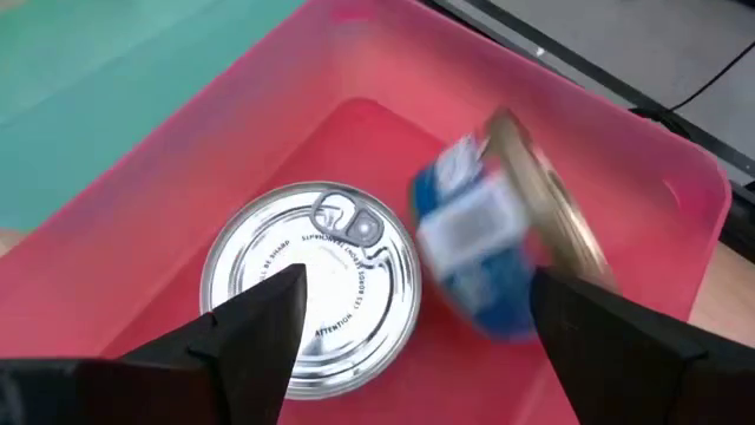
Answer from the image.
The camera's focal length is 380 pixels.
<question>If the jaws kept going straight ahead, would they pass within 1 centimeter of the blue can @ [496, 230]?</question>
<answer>No.</answer>
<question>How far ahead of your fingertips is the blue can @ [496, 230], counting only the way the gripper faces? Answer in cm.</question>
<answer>1.3</answer>
